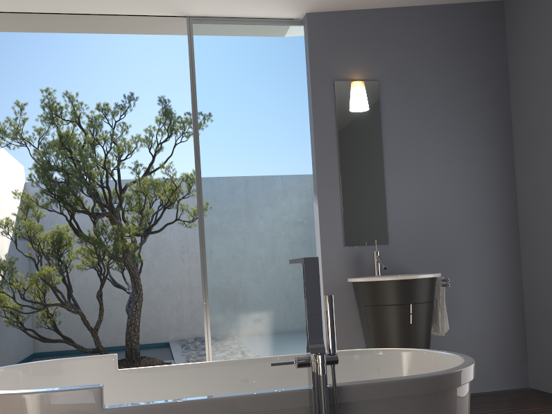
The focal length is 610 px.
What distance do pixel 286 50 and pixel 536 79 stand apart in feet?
6.25

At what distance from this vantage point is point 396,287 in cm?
400

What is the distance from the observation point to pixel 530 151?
15.9 feet

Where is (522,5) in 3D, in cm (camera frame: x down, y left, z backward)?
(-156, -191, -493)

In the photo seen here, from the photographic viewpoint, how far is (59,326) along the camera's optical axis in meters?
9.79

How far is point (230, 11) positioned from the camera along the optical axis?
4.69 meters

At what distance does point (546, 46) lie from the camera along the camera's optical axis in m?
4.64

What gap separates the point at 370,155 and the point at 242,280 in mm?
1376

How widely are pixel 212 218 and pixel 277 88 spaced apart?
44.5 inches

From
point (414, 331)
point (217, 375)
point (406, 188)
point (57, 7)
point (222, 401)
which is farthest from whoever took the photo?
point (406, 188)

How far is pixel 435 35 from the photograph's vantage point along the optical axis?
16.5 ft

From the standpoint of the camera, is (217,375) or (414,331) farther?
(414,331)

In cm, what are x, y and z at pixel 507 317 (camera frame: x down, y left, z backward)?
(88, -186, -487)

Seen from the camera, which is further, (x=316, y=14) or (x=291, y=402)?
(x=316, y=14)

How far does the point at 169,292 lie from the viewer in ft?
33.5

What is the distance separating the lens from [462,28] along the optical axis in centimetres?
508

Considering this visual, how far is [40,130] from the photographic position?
6.57 m

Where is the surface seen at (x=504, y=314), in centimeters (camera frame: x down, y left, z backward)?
(86, -183, -487)

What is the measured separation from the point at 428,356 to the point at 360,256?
1.91 metres

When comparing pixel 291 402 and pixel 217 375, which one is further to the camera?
pixel 217 375

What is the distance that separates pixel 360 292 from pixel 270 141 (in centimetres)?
139

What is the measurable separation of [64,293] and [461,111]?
7.25 meters

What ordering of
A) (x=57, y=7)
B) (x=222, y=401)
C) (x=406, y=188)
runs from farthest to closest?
(x=406, y=188) > (x=57, y=7) > (x=222, y=401)
